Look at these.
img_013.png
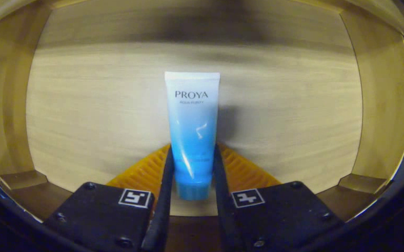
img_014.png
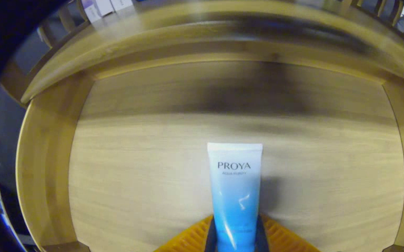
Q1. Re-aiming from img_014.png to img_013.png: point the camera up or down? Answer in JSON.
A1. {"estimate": "down"}

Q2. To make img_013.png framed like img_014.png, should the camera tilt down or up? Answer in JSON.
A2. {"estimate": "up"}

